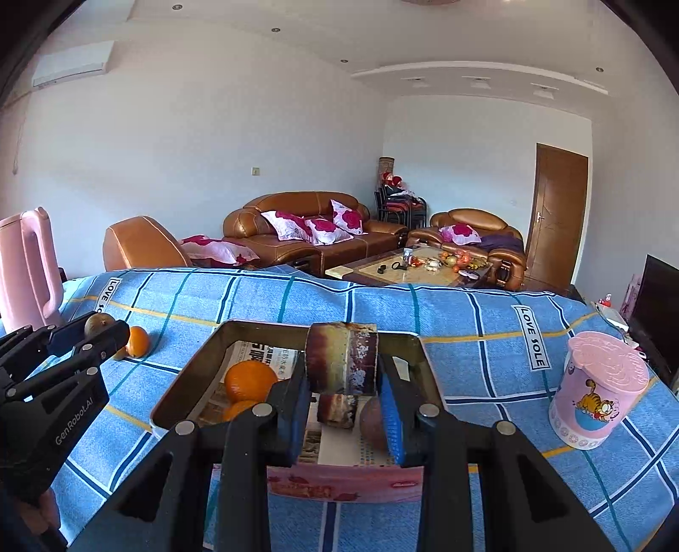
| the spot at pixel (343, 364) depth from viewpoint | 10 cm |
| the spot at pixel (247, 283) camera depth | 32 cm |
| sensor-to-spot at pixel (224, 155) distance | 211 cm |
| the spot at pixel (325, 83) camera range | 269 cm |
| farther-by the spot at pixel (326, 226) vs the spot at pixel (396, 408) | 248 cm |
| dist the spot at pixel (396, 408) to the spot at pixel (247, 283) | 29 cm |
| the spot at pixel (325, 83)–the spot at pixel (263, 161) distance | 155 cm |
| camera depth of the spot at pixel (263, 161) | 248 cm |
